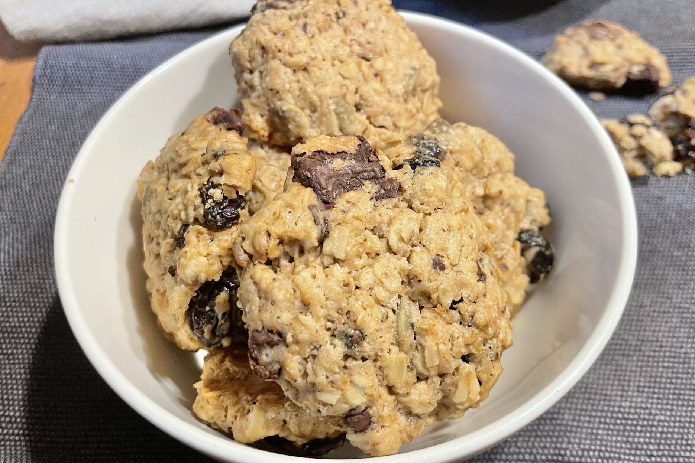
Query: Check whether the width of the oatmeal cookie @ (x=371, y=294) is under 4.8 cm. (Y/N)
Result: N
